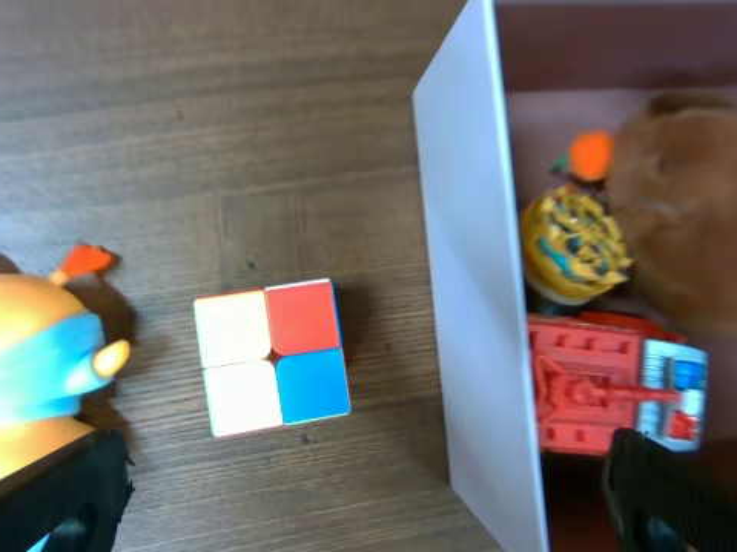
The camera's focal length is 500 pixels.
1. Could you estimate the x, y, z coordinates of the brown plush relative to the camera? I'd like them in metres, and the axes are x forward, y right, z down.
(0.183, 0.135, -0.032)
